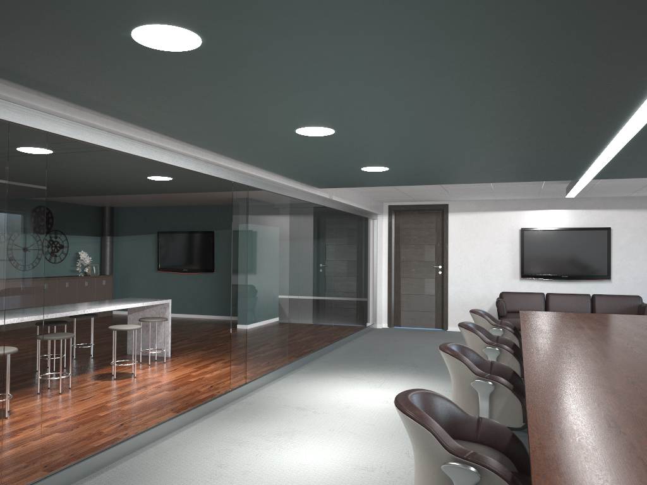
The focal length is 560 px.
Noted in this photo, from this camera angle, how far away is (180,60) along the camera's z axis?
226cm

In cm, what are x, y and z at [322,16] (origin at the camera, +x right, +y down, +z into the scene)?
(0, -74, 184)

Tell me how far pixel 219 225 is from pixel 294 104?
8.24 m

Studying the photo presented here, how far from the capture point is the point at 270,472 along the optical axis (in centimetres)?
323

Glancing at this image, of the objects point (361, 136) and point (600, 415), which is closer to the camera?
point (600, 415)

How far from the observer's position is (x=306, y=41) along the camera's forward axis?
2.05 meters

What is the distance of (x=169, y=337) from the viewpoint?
6808mm

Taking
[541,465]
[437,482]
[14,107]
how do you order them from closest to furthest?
[541,465], [437,482], [14,107]

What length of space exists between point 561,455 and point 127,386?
4579 millimetres

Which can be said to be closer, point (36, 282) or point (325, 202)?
point (36, 282)

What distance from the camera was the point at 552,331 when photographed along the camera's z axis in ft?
13.6

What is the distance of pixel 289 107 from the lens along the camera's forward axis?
2.97 metres

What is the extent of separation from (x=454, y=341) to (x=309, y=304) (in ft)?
9.12

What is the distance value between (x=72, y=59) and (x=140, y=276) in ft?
31.9

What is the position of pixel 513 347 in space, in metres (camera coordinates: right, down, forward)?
(1.43, 0.79, 4.21)

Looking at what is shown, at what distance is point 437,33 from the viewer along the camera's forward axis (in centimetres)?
196

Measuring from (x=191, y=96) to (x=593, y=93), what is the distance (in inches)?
76.4

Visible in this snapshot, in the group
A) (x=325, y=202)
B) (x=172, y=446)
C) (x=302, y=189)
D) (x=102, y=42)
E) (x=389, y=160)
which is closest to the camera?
(x=102, y=42)

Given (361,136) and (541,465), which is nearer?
(541,465)

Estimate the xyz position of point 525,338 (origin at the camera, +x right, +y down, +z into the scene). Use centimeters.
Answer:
(136, 64, 377)

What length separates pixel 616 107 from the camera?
2.91 meters

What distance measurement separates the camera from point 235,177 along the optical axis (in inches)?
189

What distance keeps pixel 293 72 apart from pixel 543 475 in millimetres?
1785
